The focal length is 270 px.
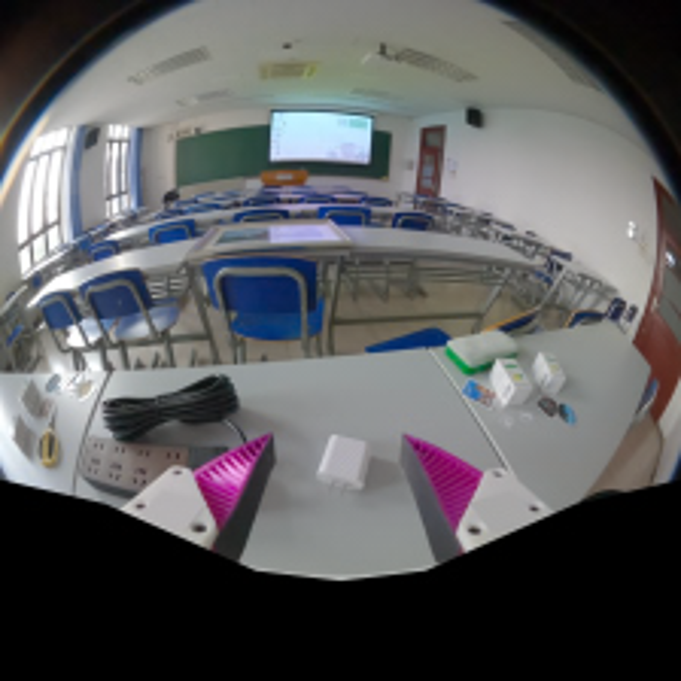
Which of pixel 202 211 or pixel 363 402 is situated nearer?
pixel 363 402

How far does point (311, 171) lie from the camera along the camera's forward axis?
5668 millimetres

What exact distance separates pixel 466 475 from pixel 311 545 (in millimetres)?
191

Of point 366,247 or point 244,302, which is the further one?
point 366,247

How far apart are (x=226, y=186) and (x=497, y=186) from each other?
590.9 cm

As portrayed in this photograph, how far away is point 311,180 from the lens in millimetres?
5822

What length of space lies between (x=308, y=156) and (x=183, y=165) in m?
3.17

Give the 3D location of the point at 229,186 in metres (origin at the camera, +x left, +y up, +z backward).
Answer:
(2.708, 3.709, -5.276)

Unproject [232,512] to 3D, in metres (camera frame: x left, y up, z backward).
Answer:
(0.039, -0.063, -0.075)

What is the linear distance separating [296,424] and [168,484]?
10.01 inches

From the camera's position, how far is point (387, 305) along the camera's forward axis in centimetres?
224.4

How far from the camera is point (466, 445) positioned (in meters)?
0.30

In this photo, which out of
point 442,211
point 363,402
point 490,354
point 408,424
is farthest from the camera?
point 442,211

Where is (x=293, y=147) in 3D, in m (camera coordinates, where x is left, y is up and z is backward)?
(1.159, 4.683, -5.160)

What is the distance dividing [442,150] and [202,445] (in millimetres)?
6702

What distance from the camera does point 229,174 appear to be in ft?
16.70

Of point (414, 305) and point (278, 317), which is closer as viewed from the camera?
point (278, 317)

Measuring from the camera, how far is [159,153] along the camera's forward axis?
3997 mm

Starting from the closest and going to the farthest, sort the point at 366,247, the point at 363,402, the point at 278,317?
the point at 363,402, the point at 366,247, the point at 278,317

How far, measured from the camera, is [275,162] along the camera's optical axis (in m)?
5.26

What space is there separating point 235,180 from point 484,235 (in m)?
5.61

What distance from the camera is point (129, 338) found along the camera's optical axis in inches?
37.23

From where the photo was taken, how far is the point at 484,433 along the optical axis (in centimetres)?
32.3
